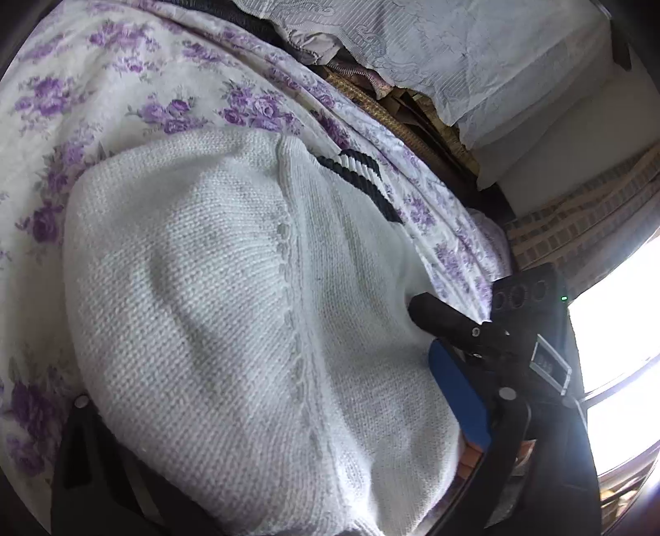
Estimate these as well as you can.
- the folded white knit sweater at (231, 313) depth: 2.8 in
- range to the surface at (305, 196): 4.6 in
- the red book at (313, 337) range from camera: No red book in view
- range the surface at (270, 311) to the surface at (178, 371): 1.4 in
